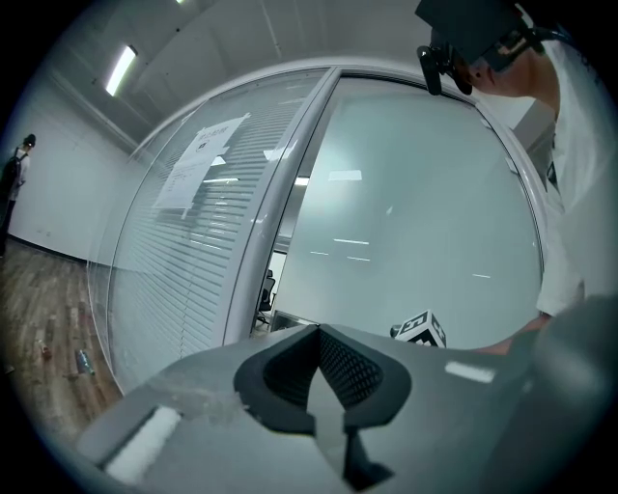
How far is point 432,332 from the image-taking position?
0.150 meters

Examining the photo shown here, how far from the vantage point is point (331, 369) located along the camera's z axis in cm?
10.0

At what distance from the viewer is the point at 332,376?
10.0 centimetres

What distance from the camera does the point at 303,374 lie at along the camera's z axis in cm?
10.0
